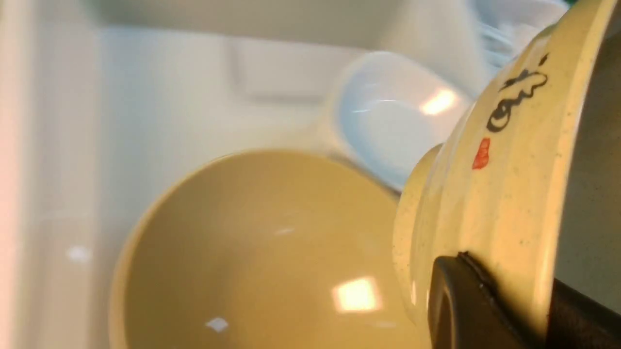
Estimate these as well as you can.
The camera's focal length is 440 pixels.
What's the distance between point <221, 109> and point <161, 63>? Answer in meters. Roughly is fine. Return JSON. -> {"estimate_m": 0.09}
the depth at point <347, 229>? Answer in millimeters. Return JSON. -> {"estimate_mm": 344}
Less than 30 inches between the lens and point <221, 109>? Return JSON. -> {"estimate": true}
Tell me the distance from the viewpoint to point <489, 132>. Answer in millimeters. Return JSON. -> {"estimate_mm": 112}
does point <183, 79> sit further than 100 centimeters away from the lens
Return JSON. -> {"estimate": false}
